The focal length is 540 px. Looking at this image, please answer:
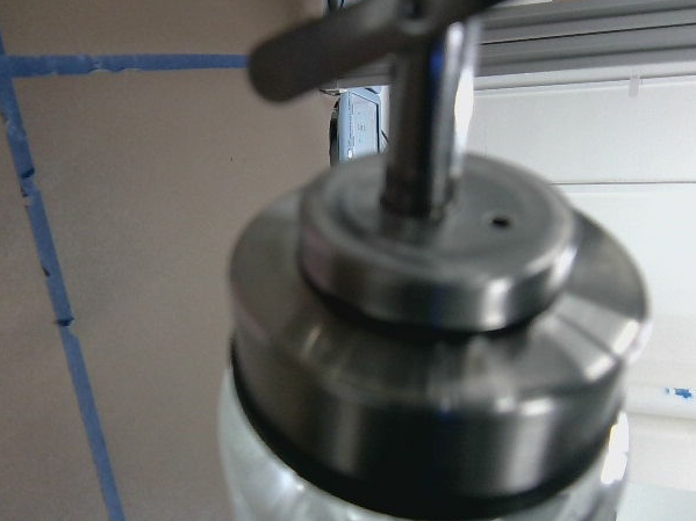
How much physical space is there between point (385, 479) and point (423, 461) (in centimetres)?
1.1

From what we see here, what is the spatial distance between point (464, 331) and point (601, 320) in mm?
39

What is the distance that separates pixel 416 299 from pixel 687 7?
484 mm

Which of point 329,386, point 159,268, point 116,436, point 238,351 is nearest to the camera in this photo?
point 329,386

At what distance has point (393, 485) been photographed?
0.125 meters

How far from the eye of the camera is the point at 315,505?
0.155 meters

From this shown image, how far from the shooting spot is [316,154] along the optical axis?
592 mm

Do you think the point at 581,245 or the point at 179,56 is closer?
the point at 581,245

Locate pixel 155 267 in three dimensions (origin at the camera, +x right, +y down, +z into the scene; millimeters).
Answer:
(-124, 4, 343)

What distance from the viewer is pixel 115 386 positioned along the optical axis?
31.3 cm

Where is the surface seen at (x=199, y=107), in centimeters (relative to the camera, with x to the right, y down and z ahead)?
(-10.6, -11.0, 38.2)

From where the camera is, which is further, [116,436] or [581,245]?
[116,436]

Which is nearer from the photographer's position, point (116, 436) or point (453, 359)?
point (453, 359)

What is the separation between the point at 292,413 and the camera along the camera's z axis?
0.424 ft

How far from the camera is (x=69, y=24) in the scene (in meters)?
0.272

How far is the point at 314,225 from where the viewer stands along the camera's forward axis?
0.446 feet

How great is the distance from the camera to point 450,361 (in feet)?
0.399

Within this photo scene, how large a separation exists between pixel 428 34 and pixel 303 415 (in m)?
0.089

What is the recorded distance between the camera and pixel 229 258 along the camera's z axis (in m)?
0.426

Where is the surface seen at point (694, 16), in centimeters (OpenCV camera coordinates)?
(29.3, -20.7, 45.4)

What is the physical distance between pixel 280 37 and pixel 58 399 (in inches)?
9.31

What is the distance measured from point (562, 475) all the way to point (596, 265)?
5.6 cm

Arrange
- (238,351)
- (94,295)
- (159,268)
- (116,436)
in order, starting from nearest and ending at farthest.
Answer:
(238,351), (94,295), (116,436), (159,268)
